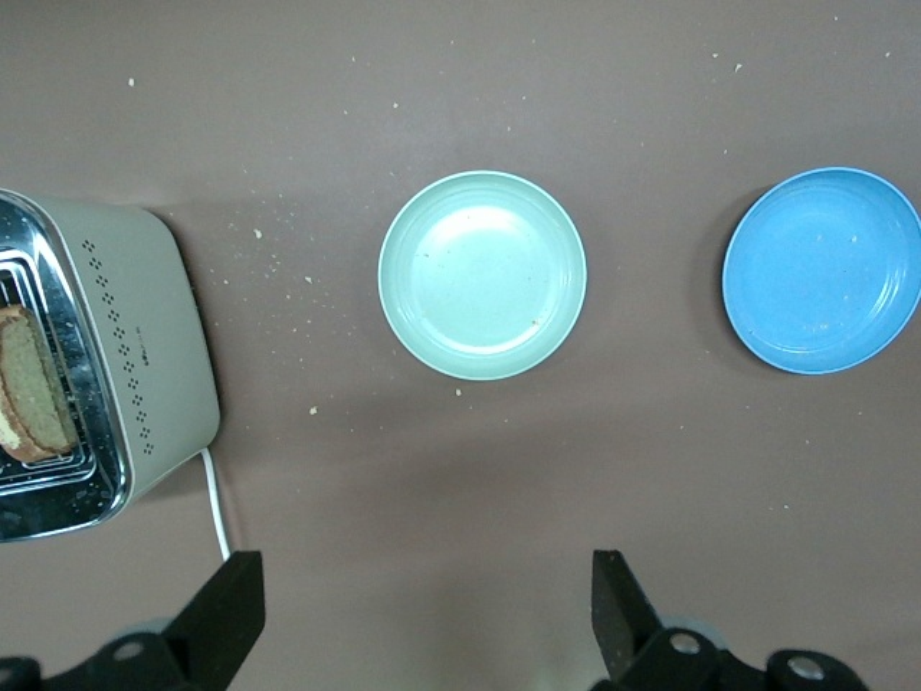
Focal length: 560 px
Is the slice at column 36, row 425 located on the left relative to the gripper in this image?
yes

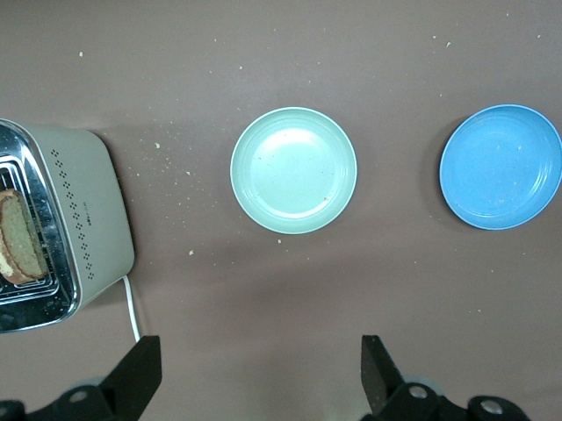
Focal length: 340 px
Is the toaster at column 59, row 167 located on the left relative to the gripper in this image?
yes

